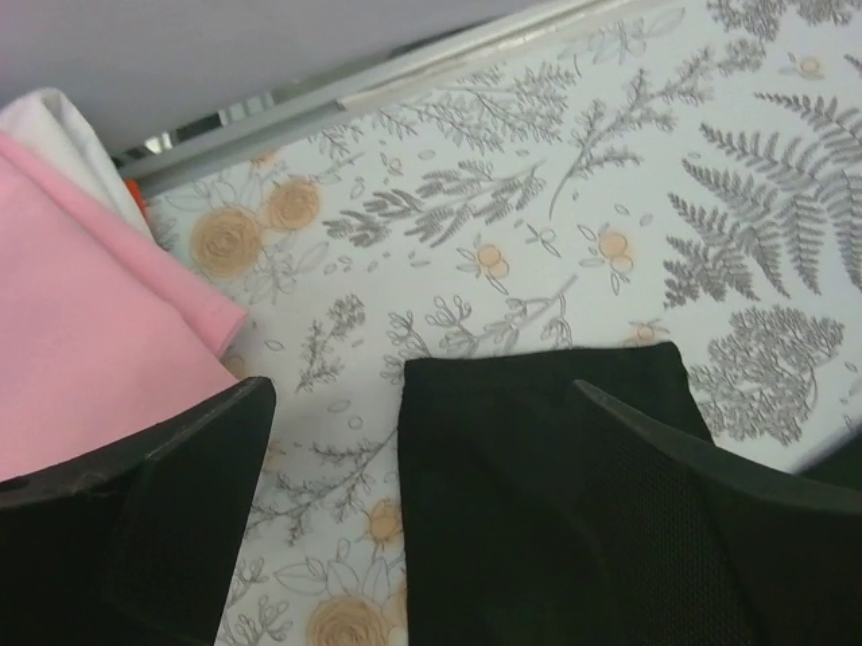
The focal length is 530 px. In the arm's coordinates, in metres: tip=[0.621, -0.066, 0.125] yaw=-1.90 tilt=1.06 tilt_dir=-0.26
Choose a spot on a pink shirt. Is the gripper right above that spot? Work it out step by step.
Pink shirt: pixel (81, 323)
Spot straight below the gripper: (445, 404)
Offset right in the image ~ -0.130 m
Offset up in the image ~ 0.026 m
Image right, in the arm's axes = (cos(yaw), sin(yaw)) = (cos(-1.90), sin(-1.90)) = (-0.323, -0.946)
Image up, in the arm's axes = (-sin(yaw), cos(yaw)) = (0.946, -0.323)
Move = offset right * image right + offset up * image up = -0.130 * (-0.323, -0.946) + 0.026 * (0.946, -0.323) = (0.067, 0.115) m
Goal = tip + move = (0.621, -0.066) + (0.067, 0.115) = (0.688, 0.049) m
Length of the move = sqrt(0.067**2 + 0.115**2) = 0.133 m
Lined up (within 0.02 m)? 0.133 >= 0.02, so no
